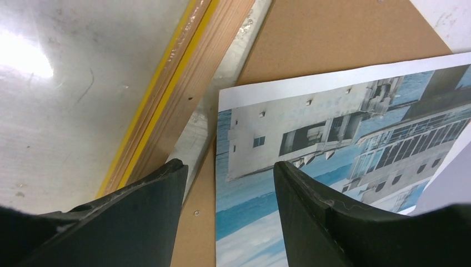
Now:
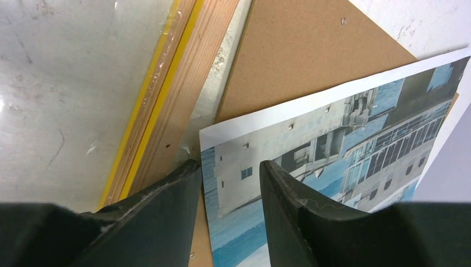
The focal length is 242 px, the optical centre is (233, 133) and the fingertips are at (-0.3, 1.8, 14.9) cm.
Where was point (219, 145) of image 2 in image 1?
[236, 108]
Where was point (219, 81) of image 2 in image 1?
[245, 44]
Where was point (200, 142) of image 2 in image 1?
[219, 102]
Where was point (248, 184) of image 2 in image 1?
[259, 153]
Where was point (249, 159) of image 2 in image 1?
[263, 129]
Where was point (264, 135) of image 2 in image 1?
[281, 106]
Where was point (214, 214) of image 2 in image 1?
[223, 177]
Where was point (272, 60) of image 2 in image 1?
[300, 30]
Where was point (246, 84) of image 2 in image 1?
[271, 51]
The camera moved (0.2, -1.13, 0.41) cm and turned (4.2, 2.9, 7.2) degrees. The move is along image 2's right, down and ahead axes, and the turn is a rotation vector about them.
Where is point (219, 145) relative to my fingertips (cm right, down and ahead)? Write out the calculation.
Match in image 1: (236, 108)
Lens distortion: small
Corrected for the turn = (236, 108) rotated by (-4.2, -2.9, -7.2) degrees = (222, 126)
Shift in y = 126 - 145 = -19 px
Pixels from centre = 126 - 133 = -7 px
Depth = (focal length · move down - pixels from centre · move ahead) / shift = (242 · (-1.13) - (-7) · 0.41) / (-19) = (-273.46 - (-2.87)) / (-19) = -270.59 / (-19) = 14.2 cm
Right of the camera = (x - centre x) · depth / focal length = (219 - 233) · 14.2 / 242 = -0.8 cm
Down from the camera = (y - centre y) · depth / focal length = (145 - 133) · 14.2 / 242 = 0.7 cm
Offset = (right, down, depth) - fingertips = (-0.8, 0.7, 14.2) - (-0.3, 1.8, 14.9) = (-0.5, -1.1, -0.7) cm
Would closing now pinch that exact spot? maybe
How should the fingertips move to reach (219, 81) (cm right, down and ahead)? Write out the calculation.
Match in image 1: (245, 44)
Lens distortion: small
Corrected for the turn = (245, 44) rotated by (-4.2, -2.9, -7.2) degrees = (223, 64)
Shift in y = 64 - 81 = -17 px
Pixels from centre = 64 - 133 = -69 px
Depth = (focal length · move down - pixels from centre · move ahead) / shift = (242 · (-1.13) - (-69) · 0.41) / (-17) = (-273.46 - (-28.29)) / (-17) = -245.17 / (-17) = 14.4 cm
Right of the camera = (x - centre x) · depth / focal length = (219 - 233) · 14.4 / 242 = -0.8 cm
Down from the camera = (y - centre y) · depth / focal length = (81 - 133) · 14.4 / 242 = -3.1 cm
Offset = (right, down, depth) - fingertips = (-0.8, -3.1, 14.4) - (-0.3, 1.8, 14.9) = (-0.5, -4.9, -0.5) cm
Would closing now pinch that exact spot? no
